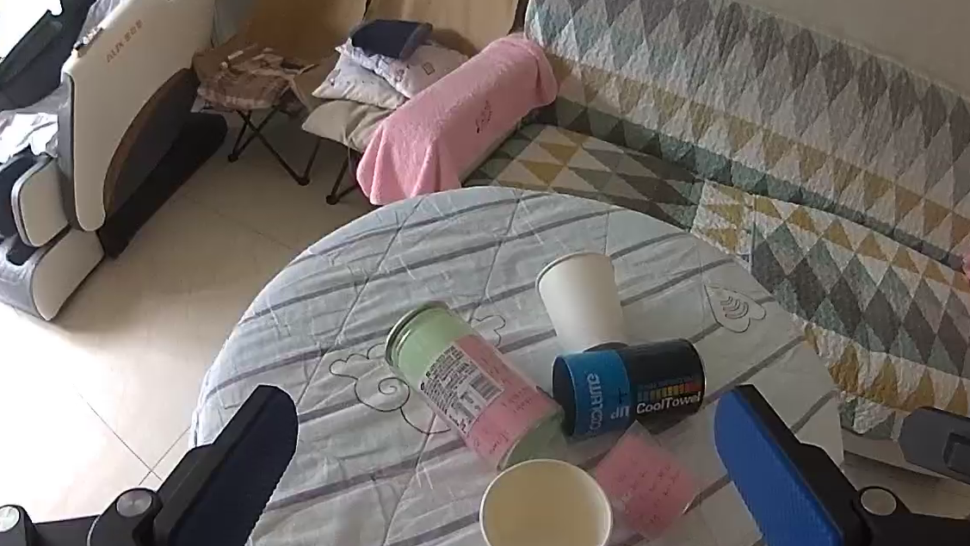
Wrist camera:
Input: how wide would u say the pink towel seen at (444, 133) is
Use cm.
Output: 20.5 centimeters
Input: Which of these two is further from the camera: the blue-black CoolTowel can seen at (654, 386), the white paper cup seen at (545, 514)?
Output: the blue-black CoolTowel can
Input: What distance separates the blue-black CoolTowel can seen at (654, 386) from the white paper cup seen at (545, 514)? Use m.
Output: 0.135 meters
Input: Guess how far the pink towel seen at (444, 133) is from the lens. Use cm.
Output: 104.9 centimeters
